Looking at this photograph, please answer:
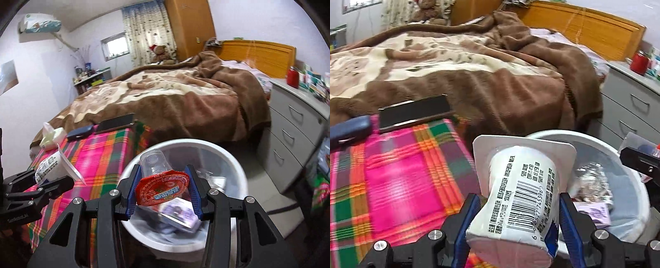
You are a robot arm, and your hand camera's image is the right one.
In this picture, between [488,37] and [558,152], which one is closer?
[558,152]

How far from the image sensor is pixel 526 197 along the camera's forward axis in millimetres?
80

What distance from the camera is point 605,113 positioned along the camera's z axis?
80.2cm

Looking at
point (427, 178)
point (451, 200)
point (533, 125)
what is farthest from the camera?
point (533, 125)

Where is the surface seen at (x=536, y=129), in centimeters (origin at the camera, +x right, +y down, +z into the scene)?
(15.5, -2.0, 71.6)

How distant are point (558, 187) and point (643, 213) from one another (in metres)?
0.222

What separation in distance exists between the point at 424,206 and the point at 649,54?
1.296 meters

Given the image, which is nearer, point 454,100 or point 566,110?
point 454,100

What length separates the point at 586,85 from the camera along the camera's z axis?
2.383 feet

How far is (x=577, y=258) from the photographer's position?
0.061 metres

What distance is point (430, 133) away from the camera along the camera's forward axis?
1.083 feet

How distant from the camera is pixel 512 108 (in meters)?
0.648

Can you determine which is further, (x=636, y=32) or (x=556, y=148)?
(x=636, y=32)

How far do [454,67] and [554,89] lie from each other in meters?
0.387

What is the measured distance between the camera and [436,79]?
22.93 inches

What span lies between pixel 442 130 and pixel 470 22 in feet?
4.949

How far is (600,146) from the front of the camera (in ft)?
1.075

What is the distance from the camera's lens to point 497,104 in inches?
24.97

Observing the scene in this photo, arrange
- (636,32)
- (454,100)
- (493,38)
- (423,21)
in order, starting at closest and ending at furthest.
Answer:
1. (454,100)
2. (636,32)
3. (493,38)
4. (423,21)

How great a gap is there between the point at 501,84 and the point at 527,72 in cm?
15.7

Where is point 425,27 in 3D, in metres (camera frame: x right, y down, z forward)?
(-0.553, -0.820, 1.261)

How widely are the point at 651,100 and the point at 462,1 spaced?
6.934 ft

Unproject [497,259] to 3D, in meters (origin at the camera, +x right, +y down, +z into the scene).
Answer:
(0.000, 0.058, 0.077)
